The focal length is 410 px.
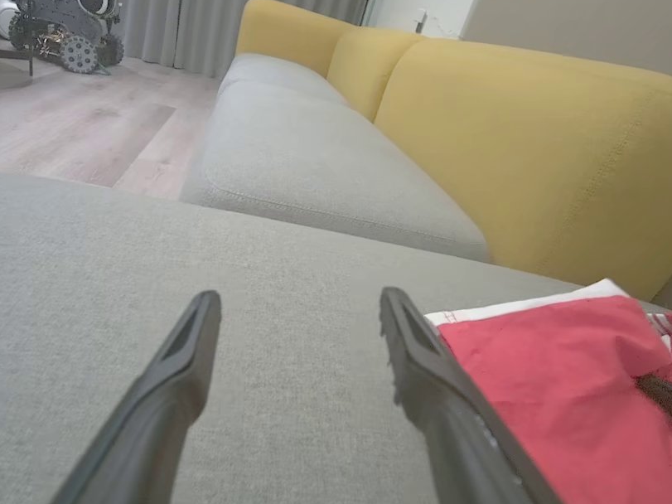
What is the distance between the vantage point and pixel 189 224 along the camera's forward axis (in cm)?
40.5

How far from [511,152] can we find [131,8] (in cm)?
334.7

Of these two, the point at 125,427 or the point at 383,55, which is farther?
the point at 383,55

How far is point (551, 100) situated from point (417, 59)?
0.716m

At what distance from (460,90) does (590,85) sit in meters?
0.392

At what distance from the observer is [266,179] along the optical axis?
656mm

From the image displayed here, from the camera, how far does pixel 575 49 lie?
3.898 feet

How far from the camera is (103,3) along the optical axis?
2.288m

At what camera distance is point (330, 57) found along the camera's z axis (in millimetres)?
2632

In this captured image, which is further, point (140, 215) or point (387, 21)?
point (387, 21)

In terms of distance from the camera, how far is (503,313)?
285 millimetres

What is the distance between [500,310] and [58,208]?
392 mm

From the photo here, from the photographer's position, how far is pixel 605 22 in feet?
3.626

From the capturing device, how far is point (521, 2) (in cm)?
146.2

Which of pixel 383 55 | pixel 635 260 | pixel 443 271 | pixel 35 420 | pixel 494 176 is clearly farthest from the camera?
pixel 383 55

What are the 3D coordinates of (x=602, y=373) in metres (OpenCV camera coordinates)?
(0.165, 0.076, 0.262)

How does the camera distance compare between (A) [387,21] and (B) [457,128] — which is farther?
(A) [387,21]

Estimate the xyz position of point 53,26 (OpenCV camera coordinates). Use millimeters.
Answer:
(-1688, -1361, 2275)

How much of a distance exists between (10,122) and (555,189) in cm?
172.9

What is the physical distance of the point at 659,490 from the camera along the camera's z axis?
21.9cm

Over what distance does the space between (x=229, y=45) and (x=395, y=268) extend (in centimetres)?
344.0

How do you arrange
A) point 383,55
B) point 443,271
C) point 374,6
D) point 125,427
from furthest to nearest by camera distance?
point 374,6 → point 383,55 → point 443,271 → point 125,427

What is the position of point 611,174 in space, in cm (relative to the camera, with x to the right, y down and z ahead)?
(42.8, -12.0, 66.9)
